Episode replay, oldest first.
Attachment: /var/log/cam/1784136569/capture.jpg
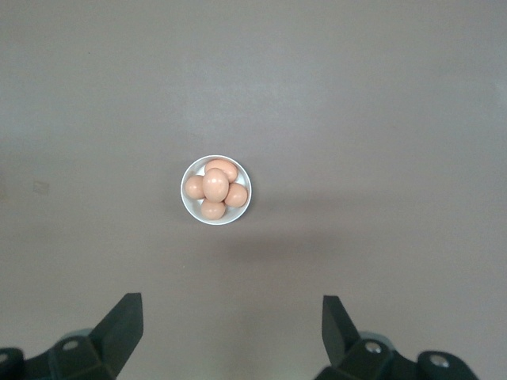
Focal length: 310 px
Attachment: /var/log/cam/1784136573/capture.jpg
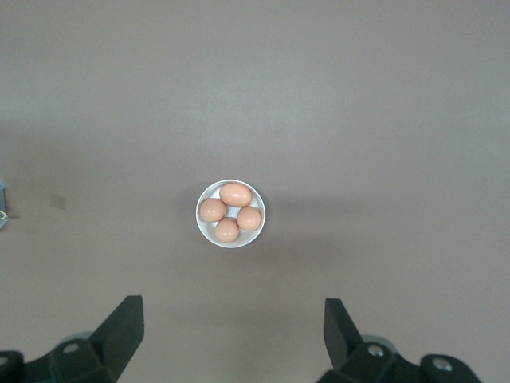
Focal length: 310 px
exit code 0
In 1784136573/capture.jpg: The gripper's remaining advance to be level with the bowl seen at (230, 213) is 41cm.
